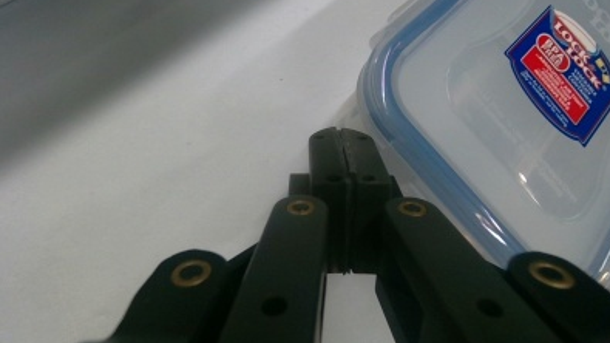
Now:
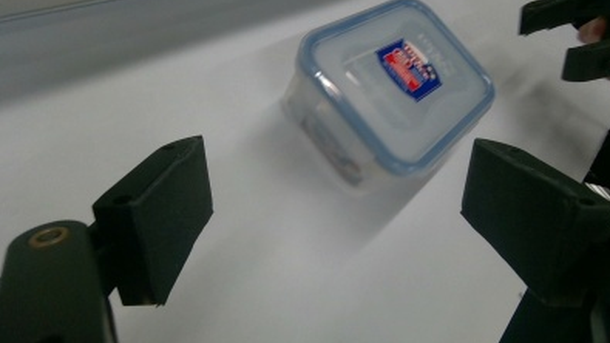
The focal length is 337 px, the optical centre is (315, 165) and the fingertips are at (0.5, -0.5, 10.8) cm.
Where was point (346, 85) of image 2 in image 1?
[463, 150]
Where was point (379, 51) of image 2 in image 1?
[511, 49]
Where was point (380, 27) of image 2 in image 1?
out of view
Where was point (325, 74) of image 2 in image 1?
[421, 132]
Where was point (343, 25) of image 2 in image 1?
[441, 4]
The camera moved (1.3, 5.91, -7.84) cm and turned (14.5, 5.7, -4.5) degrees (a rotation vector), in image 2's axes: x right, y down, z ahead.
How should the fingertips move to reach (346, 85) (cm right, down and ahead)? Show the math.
In image 1: (463, 150)
Lens distortion: small
Without the rotation = (463, 150) rotated by (-14.5, -5.7, 4.5) degrees = (425, 246)
Shift in y = 246 - 85 = 161 px
Pixels from centre = 246 - 165 = 81 px
Depth = (focal length * move down - pixels from centre * move ahead) / shift = (337 * 5.91 - 81 * (-7.84)) / 161 = (1991.67 - (-635.04)) / 161 = 2626.71 / 161 = 16.3 cm
Right of the camera = (x - centre x) * depth / focal length = (346 - 315) * 16.3 / 337 = 1.5 cm
Down from the camera = (y - centre y) * depth / focal length = (85 - 165) * 16.3 / 337 = -3.9 cm
From the fingertips = (right, down, depth) - fingertips = (1.5, -3.9, 16.3) - (0.5, -0.5, 10.8) = (1.0, -3.4, 5.5) cm
Would closing now pinch that exact spot? no
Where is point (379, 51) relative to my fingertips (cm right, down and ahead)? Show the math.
In image 1: (511, 49)
Lens distortion: small
Without the rotation = (511, 49) rotated by (-14.5, -5.7, 4.5) degrees = (465, 155)
Shift in y = 155 - 51 = 104 px
Pixels from centre = 155 - 165 = -10 px
Depth = (focal length * move down - pixels from centre * move ahead) / shift = (337 * 5.91 - (-10) * (-7.84)) / 104 = (1991.67 - 78.4) / 104 = 1913.27 / 104 = 18.4 cm
Right of the camera = (x - centre x) * depth / focal length = (379 - 315) * 18.4 / 337 = 3.5 cm
Down from the camera = (y - centre y) * depth / focal length = (51 - 165) * 18.4 / 337 = -6.2 cm
From the fingertips = (right, down, depth) - fingertips = (3.5, -6.2, 18.4) - (0.5, -0.5, 10.8) = (3.0, -5.7, 7.6) cm
Would closing now pinch that exact spot? no
